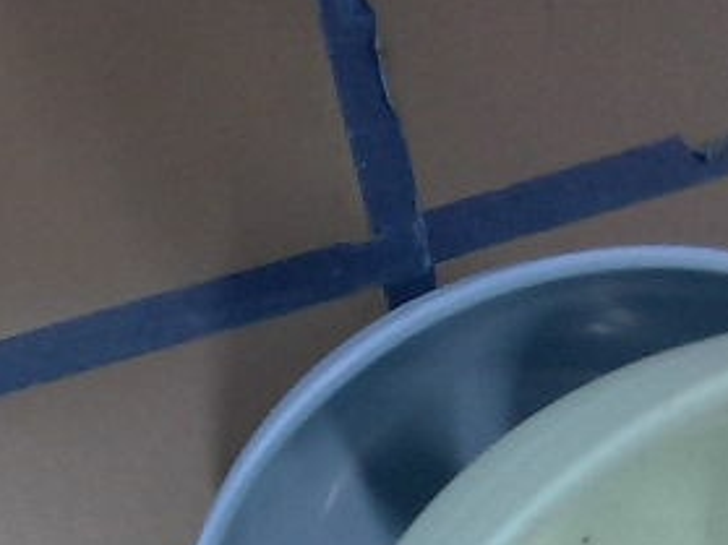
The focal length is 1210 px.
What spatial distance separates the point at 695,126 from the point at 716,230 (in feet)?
0.065

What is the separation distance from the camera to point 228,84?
8.42 inches

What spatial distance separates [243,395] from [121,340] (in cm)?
2.5

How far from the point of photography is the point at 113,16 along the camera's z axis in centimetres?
20.8

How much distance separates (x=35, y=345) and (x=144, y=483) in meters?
0.033

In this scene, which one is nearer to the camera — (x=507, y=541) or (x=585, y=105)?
(x=507, y=541)

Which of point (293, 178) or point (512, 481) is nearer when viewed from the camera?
point (512, 481)

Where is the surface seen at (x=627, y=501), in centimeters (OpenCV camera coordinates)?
(3.8, 3.4, 18.0)

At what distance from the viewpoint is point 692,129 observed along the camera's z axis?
23.4 centimetres

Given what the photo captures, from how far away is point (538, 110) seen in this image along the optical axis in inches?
8.94

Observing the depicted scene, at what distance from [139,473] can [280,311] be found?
40 millimetres

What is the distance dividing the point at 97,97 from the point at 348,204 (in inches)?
1.89

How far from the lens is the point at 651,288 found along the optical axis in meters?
0.214

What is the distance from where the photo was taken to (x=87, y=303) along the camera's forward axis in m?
0.214

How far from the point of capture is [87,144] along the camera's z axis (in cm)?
21.0

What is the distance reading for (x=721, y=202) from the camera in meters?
0.238

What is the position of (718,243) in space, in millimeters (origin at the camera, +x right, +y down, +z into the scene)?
(65, -5, 239)

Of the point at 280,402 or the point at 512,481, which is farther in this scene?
the point at 280,402

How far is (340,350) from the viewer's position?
0.220 meters

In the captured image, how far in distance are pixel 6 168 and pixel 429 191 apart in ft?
0.247

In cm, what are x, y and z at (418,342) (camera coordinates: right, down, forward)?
(0.9, 1.2, 21.4)
